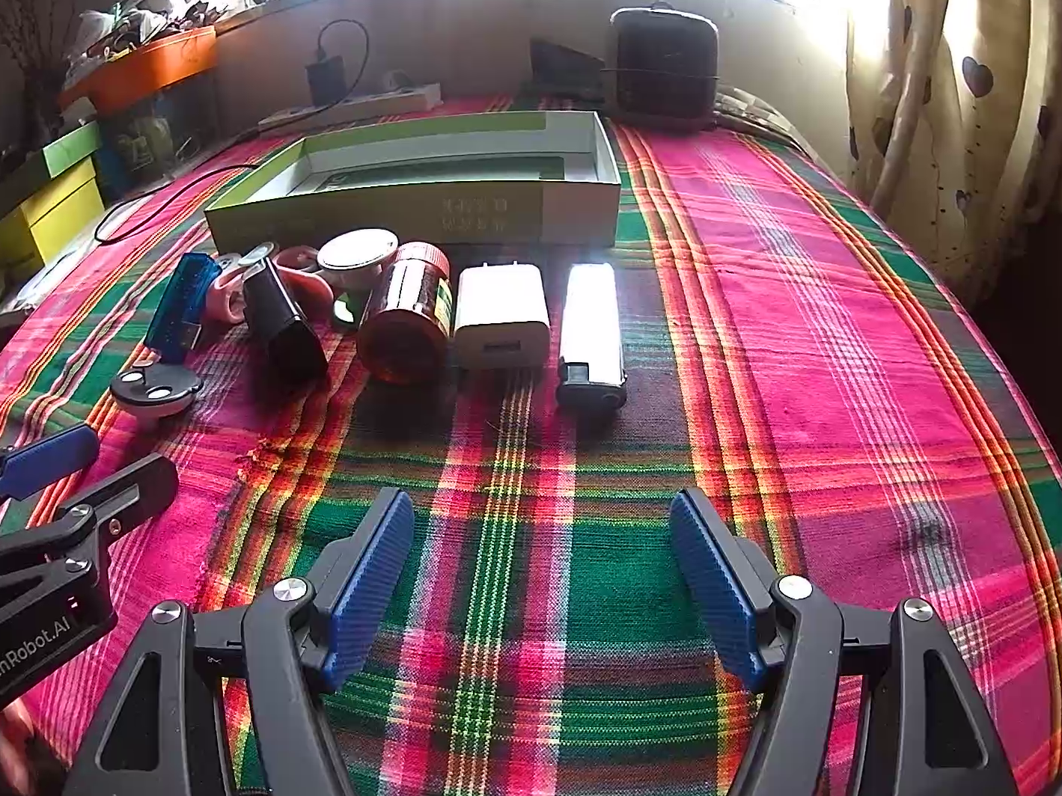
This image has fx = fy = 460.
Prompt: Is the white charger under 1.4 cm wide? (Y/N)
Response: N.

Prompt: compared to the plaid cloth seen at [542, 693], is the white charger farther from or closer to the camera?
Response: Farther.

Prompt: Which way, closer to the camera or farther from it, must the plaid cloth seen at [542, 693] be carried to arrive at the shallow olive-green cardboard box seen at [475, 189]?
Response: Farther.

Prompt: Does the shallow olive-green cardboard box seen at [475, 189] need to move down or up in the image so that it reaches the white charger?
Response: Down.

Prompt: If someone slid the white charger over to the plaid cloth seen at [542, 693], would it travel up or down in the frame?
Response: Down.

